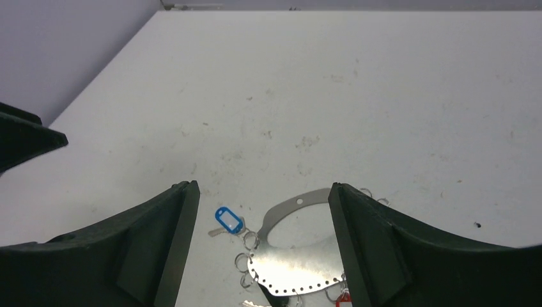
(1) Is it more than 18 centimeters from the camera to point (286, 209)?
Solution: Yes.
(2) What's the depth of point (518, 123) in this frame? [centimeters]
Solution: I'd estimate 36.3 centimeters.
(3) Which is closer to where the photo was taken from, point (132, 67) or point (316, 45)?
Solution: Looks like point (316, 45).
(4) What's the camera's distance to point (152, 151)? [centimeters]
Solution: I'd say 49.5 centimeters.
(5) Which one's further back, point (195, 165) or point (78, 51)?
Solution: Point (78, 51).
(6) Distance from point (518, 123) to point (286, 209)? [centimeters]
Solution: I get 32.8 centimeters.
